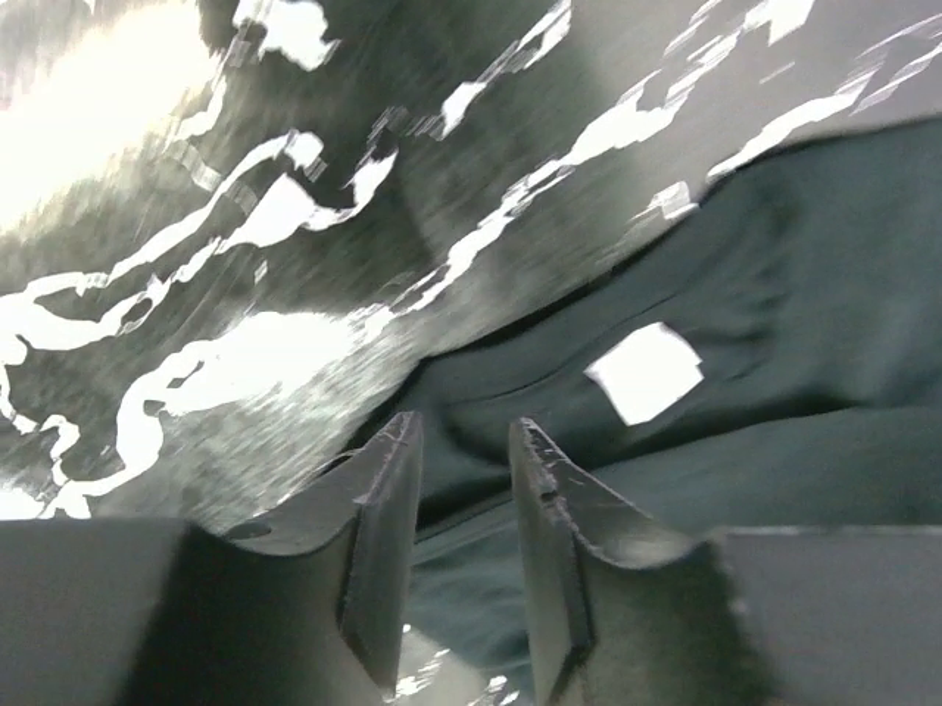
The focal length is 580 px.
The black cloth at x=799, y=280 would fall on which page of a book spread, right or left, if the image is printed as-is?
Right
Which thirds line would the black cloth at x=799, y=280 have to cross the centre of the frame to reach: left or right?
Left
